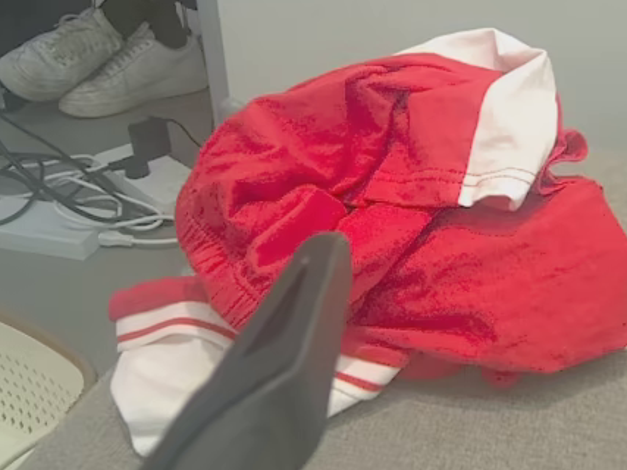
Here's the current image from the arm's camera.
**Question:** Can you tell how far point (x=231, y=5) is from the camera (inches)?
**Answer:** 34.6 in.

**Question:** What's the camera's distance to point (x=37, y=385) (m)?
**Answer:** 0.774 m.

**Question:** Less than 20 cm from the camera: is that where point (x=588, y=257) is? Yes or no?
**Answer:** No.

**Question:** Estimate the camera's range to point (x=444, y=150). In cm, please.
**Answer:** 31.1 cm.

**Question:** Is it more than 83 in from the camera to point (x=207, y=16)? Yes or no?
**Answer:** No.

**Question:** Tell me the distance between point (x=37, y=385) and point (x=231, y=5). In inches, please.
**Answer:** 17.8 in.

